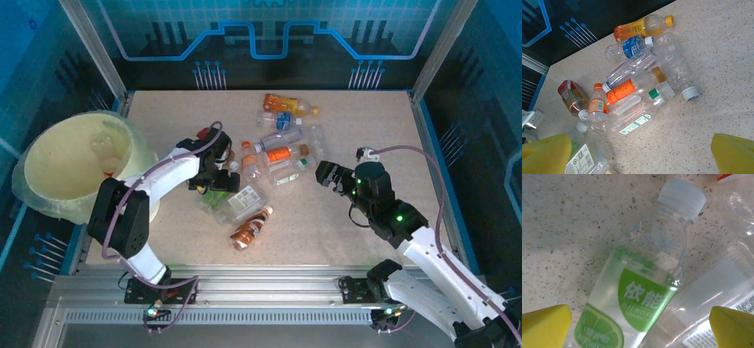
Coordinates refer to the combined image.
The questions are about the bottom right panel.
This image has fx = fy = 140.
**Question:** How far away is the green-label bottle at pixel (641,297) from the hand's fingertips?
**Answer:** Roughly 1.0 cm.

